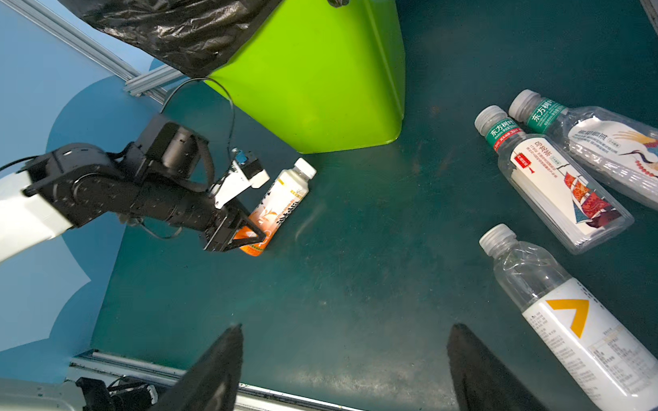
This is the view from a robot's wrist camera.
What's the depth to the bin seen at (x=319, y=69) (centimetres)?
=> 31.0cm.
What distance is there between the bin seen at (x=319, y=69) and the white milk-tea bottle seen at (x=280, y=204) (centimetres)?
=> 24.9cm.
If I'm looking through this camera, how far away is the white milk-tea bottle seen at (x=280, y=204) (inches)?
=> 19.6in.
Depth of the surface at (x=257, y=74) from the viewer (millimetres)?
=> 325mm.
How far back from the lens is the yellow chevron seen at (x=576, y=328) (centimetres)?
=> 25.6cm.
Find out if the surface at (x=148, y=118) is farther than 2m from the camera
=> No.
